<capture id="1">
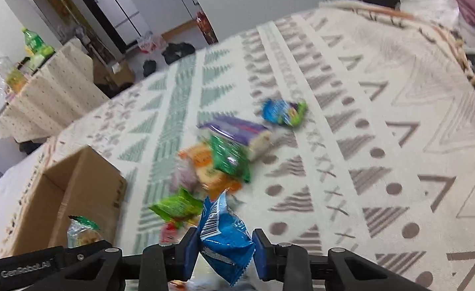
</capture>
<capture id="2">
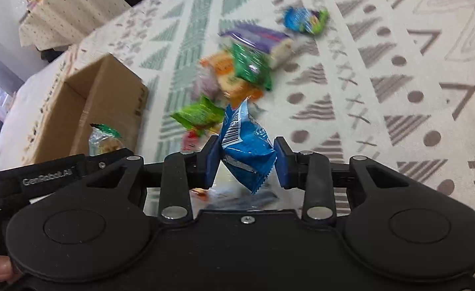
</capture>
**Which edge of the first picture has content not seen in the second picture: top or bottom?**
top

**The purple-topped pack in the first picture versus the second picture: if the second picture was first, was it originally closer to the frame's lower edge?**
no

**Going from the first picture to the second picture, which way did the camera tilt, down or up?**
down

